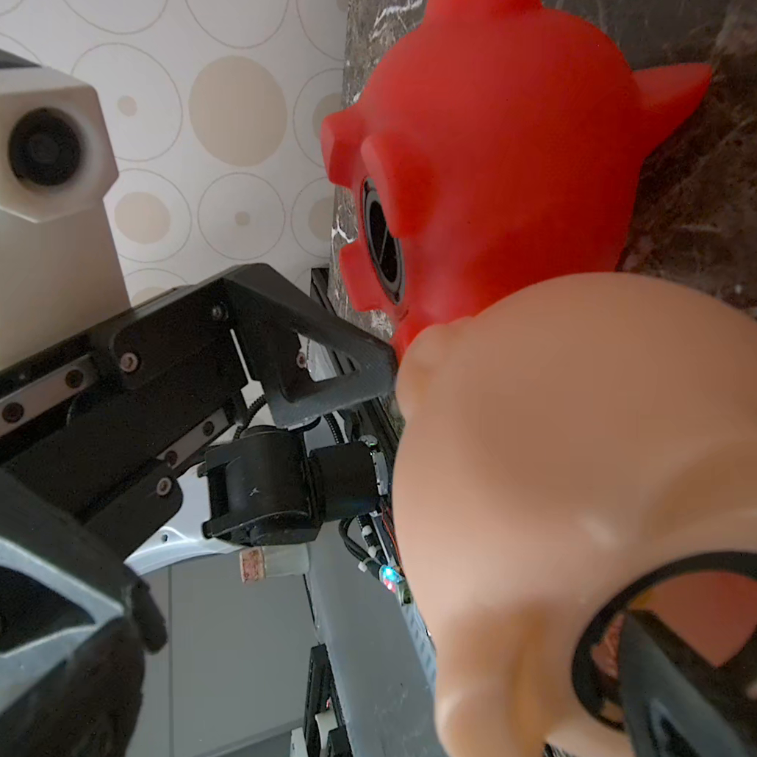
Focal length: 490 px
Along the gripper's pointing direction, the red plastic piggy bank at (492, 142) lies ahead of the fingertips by 89 mm.
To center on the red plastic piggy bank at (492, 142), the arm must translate right.
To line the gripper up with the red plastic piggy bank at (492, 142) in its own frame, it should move 31 mm to the right and 76 mm up.
